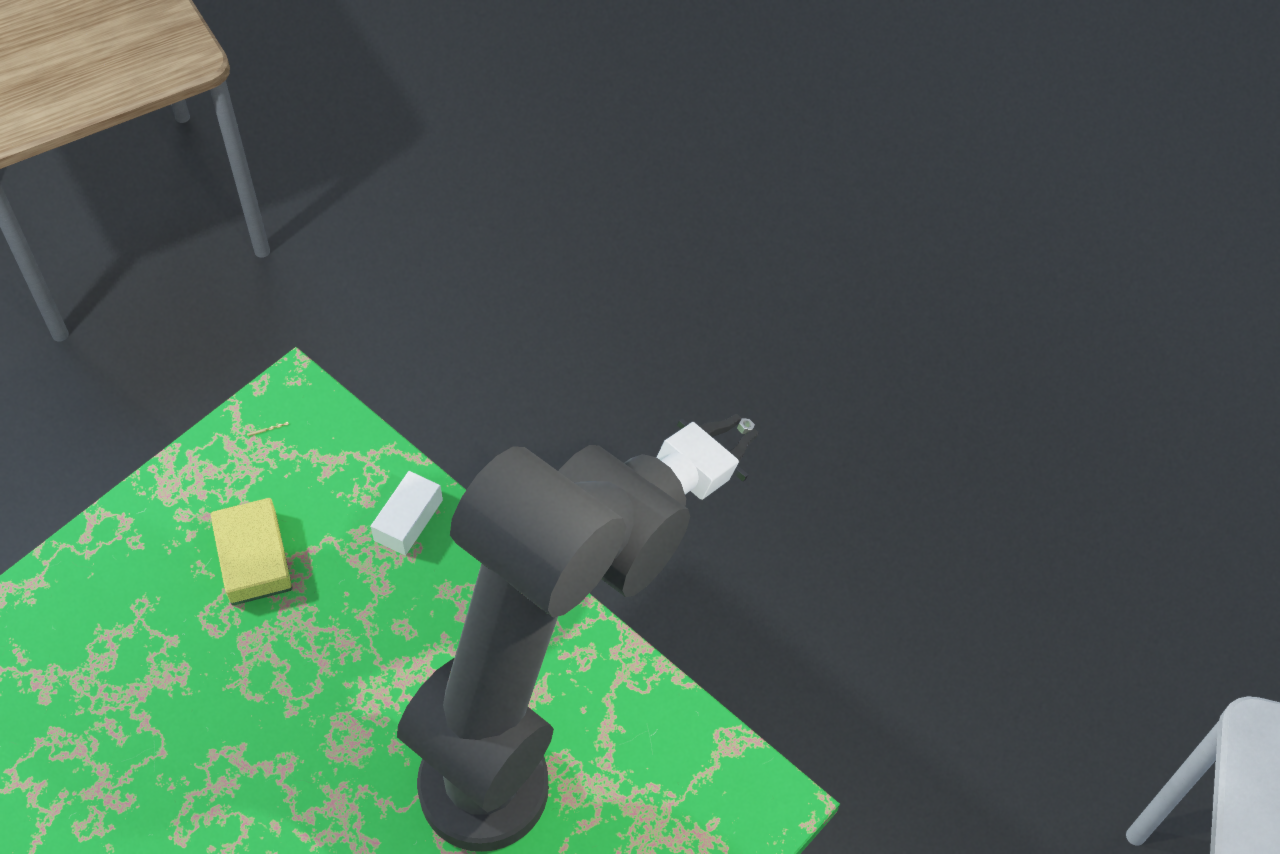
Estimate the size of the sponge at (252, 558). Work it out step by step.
Physical size ≈ 11.6 cm
Edge pixels: (240, 505), (261, 598)
Size in the image = √((261 - 240)² + (598 - 505)²) = 95 px
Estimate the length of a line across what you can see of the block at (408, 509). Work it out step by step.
Physical size ≈ 9.3 cm
Edge pixels: (385, 545), (428, 480)
Size in the image = √((428 - 385)² + (545 - 480)²) = 78 px
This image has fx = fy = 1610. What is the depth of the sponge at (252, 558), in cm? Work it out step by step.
Depth = focal length · physical size / size in the image = 1610 · 11.6 / 95 = 196.6 cm
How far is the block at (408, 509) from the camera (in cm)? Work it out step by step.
Depth = focal length · physical size / size in the image = 1610 · 9.3 / 78 = 192.0 cm
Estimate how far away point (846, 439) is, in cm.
274.6
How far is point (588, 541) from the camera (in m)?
1.382
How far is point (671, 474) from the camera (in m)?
1.630
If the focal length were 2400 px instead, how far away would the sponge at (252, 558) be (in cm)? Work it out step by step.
Depth = focal length · physical size / size in the image = 2400 · 11.6 / 95 = 293.1 cm
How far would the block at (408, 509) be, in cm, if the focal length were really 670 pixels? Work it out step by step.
Depth = focal length · physical size / size in the image = 670 · 9.3 / 78 = 79.9 cm
